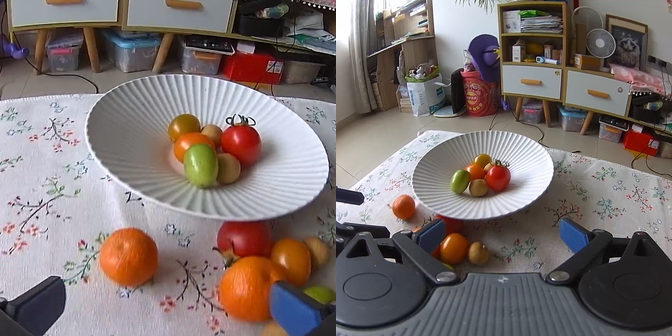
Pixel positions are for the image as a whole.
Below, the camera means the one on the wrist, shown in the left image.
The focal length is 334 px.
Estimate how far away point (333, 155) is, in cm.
34.3
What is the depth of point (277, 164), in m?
0.278
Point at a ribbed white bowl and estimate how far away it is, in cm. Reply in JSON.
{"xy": [133, 109], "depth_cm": 29.8}
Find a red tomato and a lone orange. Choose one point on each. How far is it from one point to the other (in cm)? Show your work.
Red tomato: at (240, 145), depth ≈ 27.0 cm
Lone orange: at (128, 256), depth ≈ 19.1 cm
Gap in the image plane ≈ 11.5 cm
Depth gap = 27.0 - 19.1 = 7.9 cm
Total distance = √(gap in the image plane² + depth gap²) = √(11.5² + 7.9²) = 14.0 cm
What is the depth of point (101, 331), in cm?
18.4
